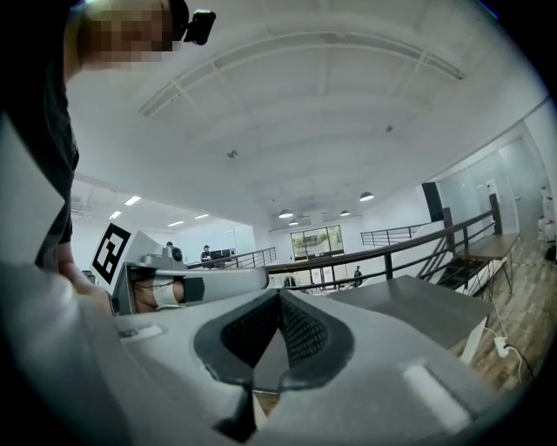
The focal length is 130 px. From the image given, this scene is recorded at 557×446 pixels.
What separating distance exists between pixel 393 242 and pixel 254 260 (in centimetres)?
583.7

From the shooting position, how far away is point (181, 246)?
539.9 centimetres

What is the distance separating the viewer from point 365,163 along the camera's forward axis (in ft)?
12.775

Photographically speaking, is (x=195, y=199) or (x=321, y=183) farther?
(x=321, y=183)

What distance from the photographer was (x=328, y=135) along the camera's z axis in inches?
107.21

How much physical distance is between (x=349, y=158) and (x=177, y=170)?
4.622m

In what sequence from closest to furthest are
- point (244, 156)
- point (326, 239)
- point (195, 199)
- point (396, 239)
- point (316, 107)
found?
point (316, 107), point (195, 199), point (244, 156), point (396, 239), point (326, 239)

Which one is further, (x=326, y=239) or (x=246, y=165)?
(x=326, y=239)

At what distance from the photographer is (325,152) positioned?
3.302 m

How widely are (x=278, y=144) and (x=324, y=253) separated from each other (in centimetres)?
569.7

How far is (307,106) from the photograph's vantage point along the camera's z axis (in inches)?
77.14

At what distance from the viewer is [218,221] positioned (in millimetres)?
5470

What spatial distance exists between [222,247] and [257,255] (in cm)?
153.9

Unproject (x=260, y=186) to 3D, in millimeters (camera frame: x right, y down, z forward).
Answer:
(-694, -1300, 4615)

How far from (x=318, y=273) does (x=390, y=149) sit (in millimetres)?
7247

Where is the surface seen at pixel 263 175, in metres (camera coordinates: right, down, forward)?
(-0.526, -1.499, 4.001)

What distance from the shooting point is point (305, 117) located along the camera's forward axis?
220.0 centimetres

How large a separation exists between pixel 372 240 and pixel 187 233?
9121 mm

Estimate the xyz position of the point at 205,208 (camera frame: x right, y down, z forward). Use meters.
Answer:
(-1.788, -0.343, 2.915)

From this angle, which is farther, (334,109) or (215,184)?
(215,184)

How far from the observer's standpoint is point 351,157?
3.577 m

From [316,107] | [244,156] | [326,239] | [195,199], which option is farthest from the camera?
[326,239]

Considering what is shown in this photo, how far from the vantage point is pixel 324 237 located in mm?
6758
